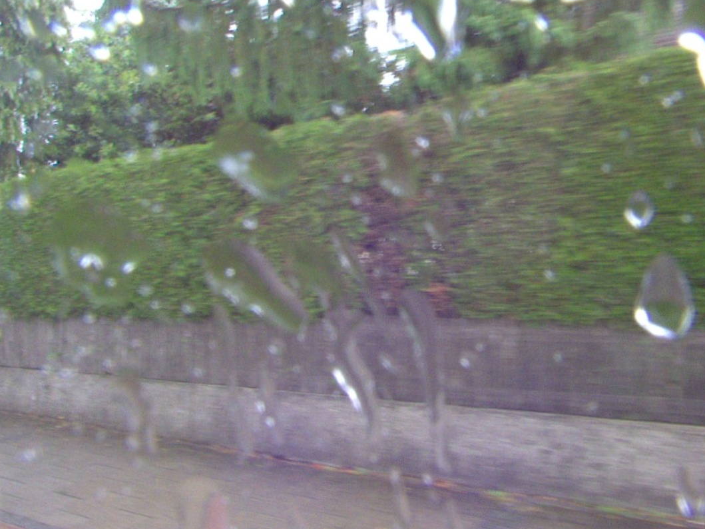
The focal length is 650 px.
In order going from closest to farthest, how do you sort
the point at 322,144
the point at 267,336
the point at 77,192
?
1. the point at 322,144
2. the point at 267,336
3. the point at 77,192

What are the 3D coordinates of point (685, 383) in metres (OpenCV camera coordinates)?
(1.91, 0.65, 3.61)

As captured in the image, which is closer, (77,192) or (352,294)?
(352,294)

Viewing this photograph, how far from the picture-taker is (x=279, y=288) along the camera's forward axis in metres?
5.18

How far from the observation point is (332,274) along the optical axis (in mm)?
4825

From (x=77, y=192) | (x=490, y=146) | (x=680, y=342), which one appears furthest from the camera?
(x=77, y=192)

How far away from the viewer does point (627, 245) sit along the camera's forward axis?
3.72 m

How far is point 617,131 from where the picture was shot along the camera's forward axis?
3.81m

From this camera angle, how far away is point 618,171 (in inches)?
149

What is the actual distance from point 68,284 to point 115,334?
0.78 metres

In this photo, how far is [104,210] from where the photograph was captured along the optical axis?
6471 millimetres

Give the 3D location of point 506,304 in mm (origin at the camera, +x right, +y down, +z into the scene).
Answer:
(1003, 246, 4175)

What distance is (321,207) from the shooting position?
4.92m

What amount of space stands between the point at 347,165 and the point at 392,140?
1.22ft

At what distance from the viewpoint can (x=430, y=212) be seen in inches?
176

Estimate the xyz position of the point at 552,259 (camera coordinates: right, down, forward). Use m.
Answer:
(1.24, -0.03, 3.99)

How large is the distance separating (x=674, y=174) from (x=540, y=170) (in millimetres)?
780

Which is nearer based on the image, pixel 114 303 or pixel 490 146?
pixel 490 146

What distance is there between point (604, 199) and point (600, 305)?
0.61 metres

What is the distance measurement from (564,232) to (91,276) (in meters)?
4.71

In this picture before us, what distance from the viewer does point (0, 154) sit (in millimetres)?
12417

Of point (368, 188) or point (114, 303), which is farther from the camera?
point (114, 303)

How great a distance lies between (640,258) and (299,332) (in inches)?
103
